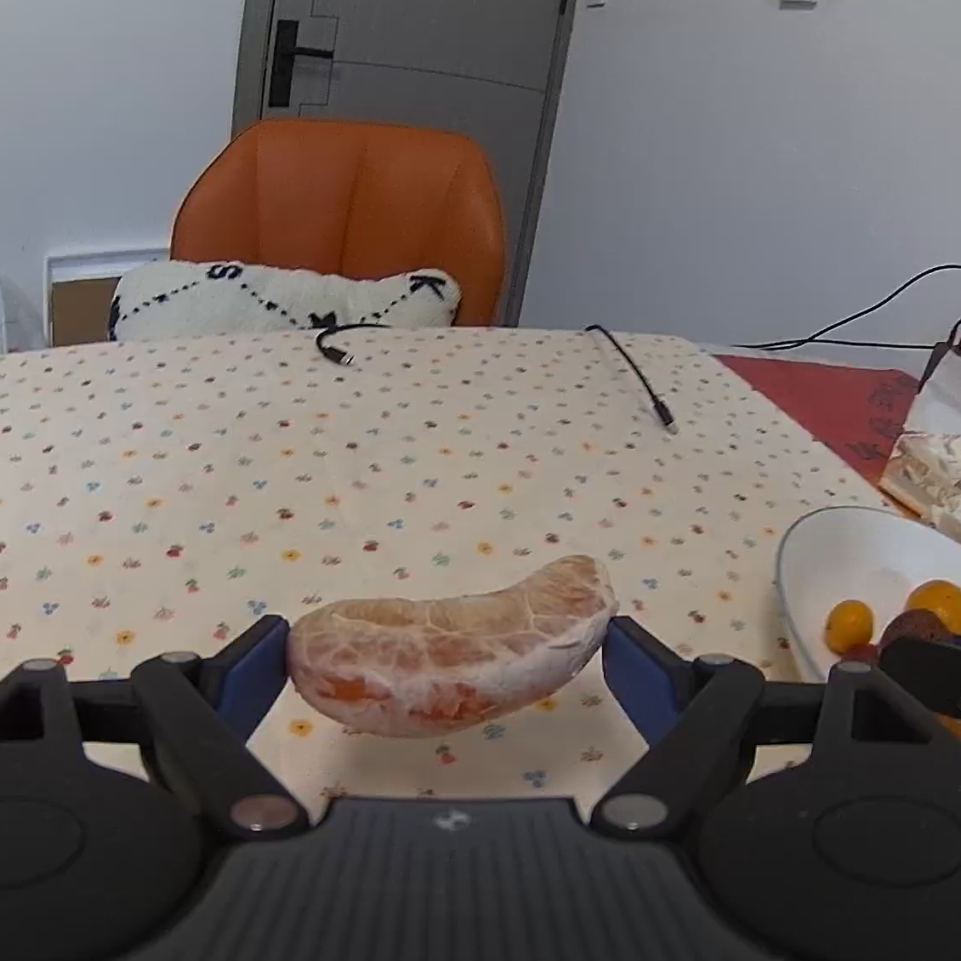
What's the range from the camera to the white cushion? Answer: 77.9 cm
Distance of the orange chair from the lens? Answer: 85.9 cm
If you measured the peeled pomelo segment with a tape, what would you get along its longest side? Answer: 7.3 cm
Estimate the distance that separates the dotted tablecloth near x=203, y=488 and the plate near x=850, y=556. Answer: 33.5 cm
